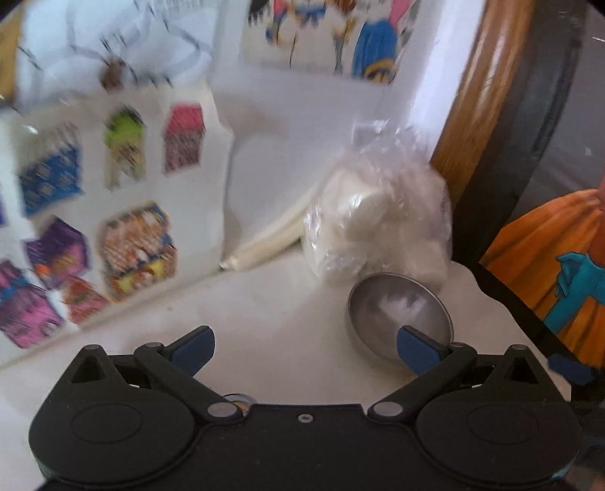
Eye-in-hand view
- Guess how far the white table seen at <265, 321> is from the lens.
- approximately 30 centimeters
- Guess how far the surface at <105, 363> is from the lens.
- approximately 7 centimeters
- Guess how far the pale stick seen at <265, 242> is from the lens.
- approximately 34 centimeters
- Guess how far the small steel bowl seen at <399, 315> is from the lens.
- approximately 31 centimeters
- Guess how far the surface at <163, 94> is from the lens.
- approximately 16 centimeters
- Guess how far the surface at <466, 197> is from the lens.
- approximately 44 centimeters
